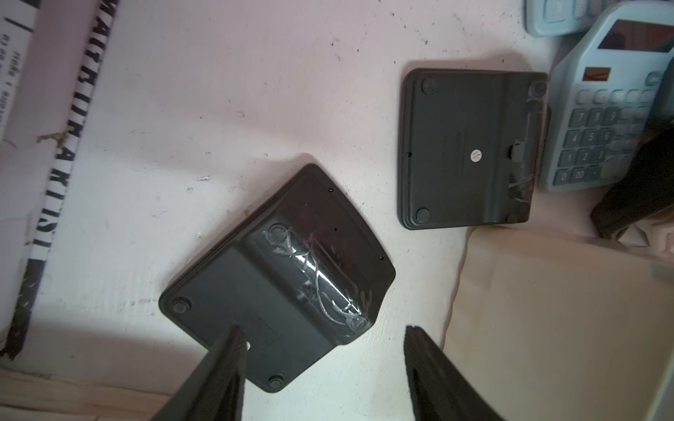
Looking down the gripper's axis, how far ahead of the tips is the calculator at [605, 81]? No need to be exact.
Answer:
Approx. 17 centimetres
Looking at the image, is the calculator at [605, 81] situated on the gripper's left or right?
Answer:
Right
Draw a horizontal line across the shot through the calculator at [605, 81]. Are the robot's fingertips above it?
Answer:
No
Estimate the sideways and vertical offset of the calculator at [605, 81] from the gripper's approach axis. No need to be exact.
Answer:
24 centimetres to the right; 9 centimetres up
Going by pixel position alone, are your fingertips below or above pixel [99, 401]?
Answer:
Above
